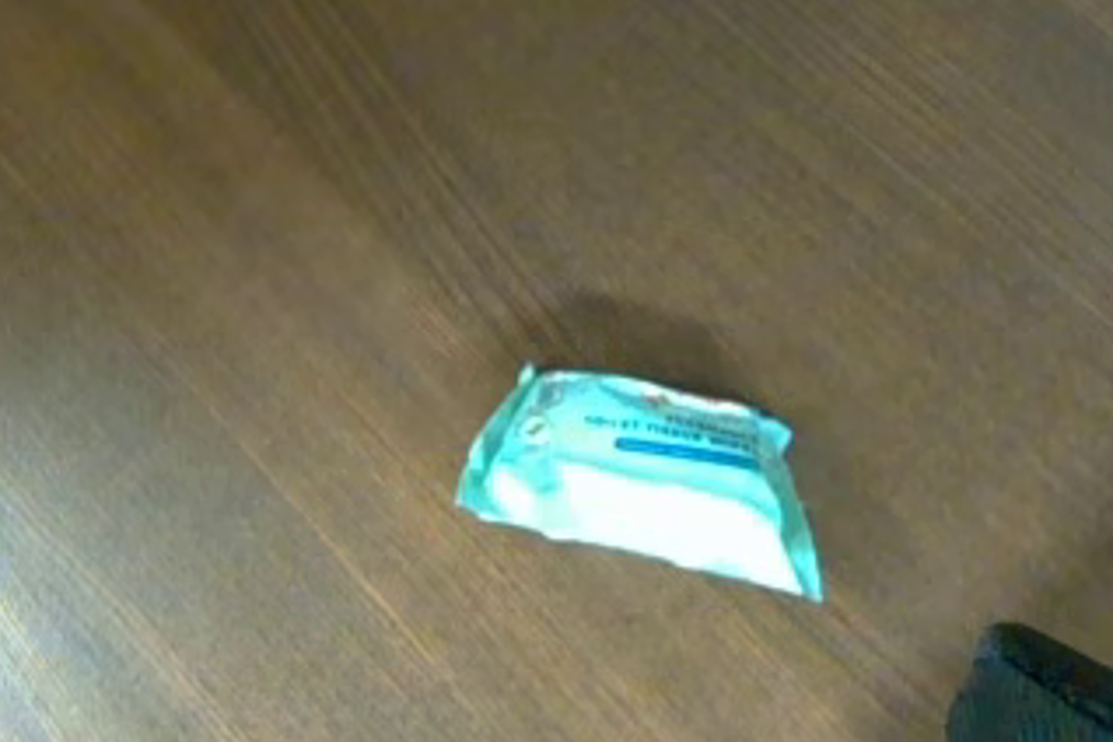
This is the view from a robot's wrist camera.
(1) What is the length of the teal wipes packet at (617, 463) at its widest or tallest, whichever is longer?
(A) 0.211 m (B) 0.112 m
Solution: B
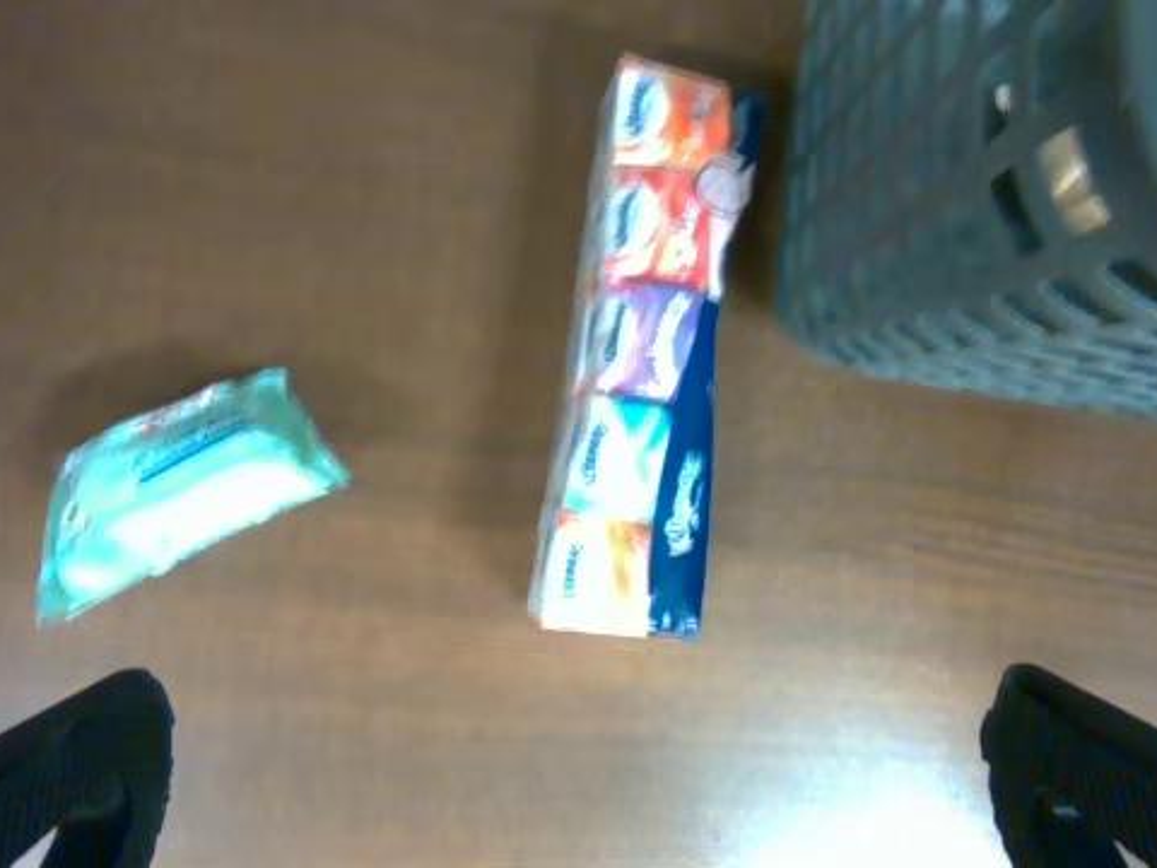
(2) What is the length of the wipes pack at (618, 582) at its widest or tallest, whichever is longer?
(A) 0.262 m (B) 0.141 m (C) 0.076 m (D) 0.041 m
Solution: A
